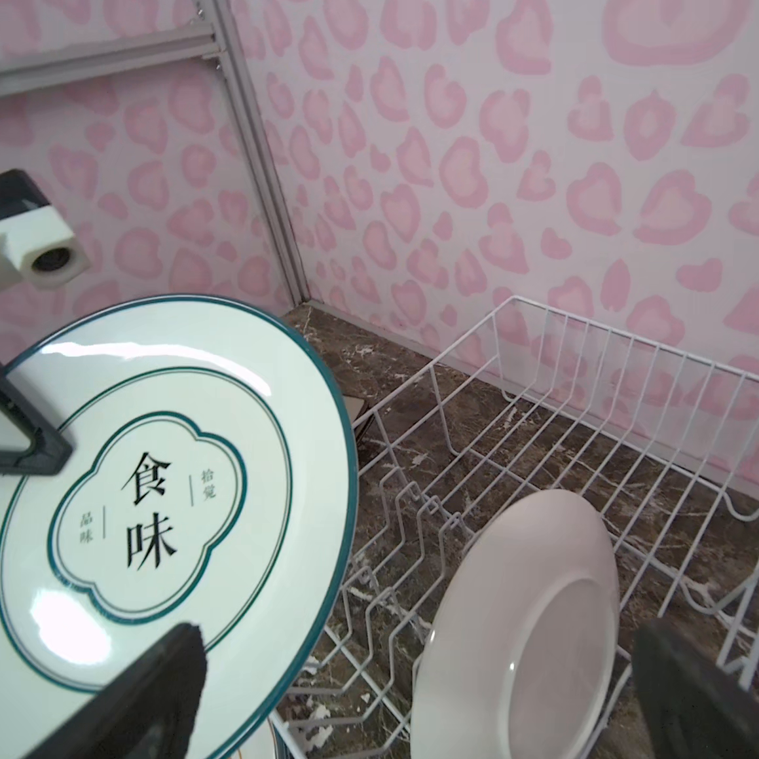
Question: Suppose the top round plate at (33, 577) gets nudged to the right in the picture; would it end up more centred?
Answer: Yes.

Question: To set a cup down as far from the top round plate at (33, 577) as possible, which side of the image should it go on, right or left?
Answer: Right.

